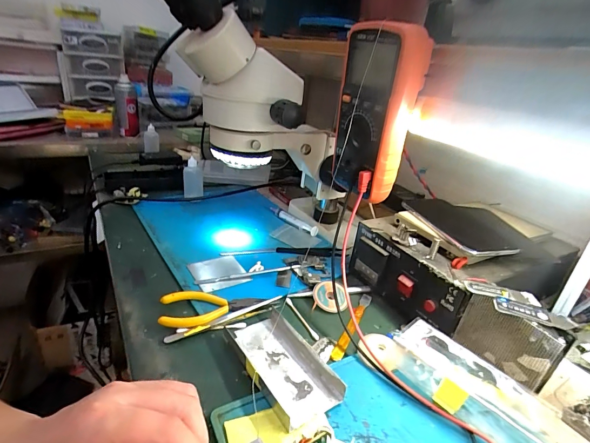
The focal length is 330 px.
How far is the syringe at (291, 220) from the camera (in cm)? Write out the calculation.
Edge pixels: (270, 209), (318, 232)
True span ≈ 9.5 cm
Apparent span = √((318 − 270)² + (232 − 209)²) = 53 px
Depth = focal length × true span ÷ apparent span = 330 × 9.5 ÷ 53 = 59.2 cm
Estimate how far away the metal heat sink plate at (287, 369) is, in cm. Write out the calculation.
Edge pixels: (265, 319), (321, 415)
True span ≈ 10.7 cm
Apparent span = √((321 − 265)² + (415 − 319)²) = 111 px
Depth = focal length × true span ÷ apparent span = 330 × 10.7 ÷ 111 = 31.8 cm
